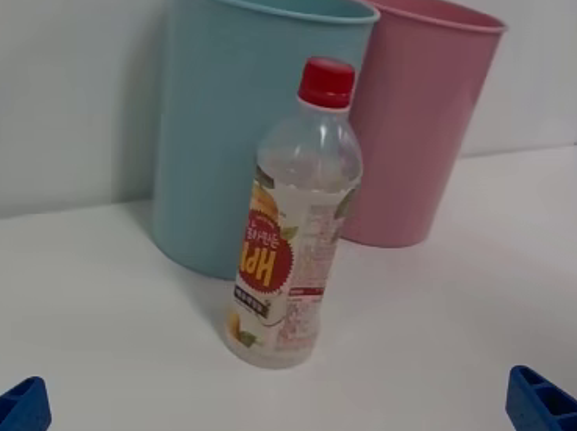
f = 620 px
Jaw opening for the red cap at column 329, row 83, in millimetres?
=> 30 mm
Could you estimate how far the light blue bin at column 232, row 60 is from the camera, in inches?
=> 16.8 in
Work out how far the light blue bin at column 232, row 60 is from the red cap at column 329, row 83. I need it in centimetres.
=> 10.3 cm
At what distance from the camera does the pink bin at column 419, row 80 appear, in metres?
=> 0.531 m
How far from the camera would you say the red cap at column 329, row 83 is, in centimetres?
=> 35.0 cm
